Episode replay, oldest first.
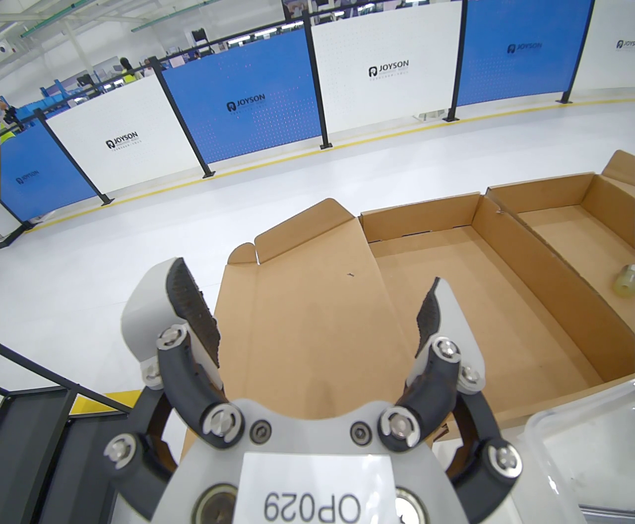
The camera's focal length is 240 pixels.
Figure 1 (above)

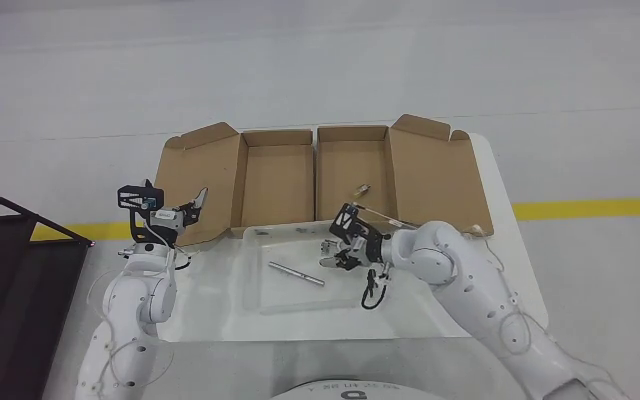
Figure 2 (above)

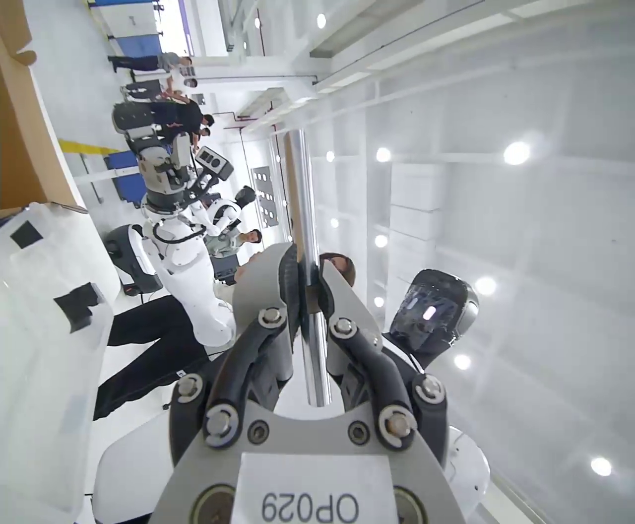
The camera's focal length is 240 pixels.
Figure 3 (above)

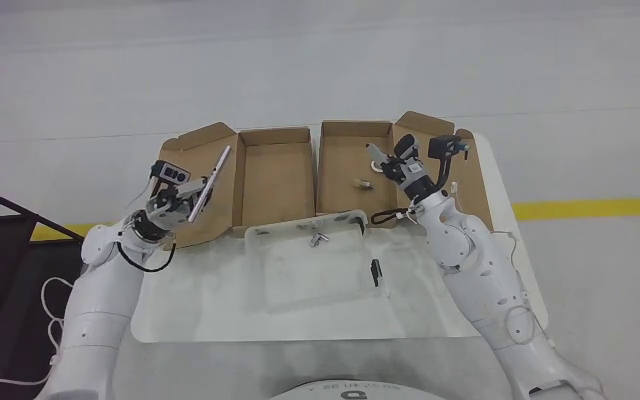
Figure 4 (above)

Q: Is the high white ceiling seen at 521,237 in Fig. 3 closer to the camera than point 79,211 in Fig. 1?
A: no
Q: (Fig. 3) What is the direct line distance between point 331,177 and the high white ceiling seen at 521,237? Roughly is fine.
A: approximately 14 feet
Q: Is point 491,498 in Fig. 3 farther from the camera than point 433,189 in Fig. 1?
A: yes
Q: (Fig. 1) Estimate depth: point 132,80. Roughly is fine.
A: approximately 7 feet
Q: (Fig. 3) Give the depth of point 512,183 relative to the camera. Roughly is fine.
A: approximately 11 feet
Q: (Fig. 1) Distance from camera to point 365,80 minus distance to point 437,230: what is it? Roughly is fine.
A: approximately 6 feet
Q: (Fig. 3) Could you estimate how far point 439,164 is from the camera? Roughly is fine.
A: approximately 13 feet
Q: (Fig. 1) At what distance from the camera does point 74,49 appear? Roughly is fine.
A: approximately 10 feet
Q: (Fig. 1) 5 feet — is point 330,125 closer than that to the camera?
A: no
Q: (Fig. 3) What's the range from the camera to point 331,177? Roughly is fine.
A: approximately 21 feet
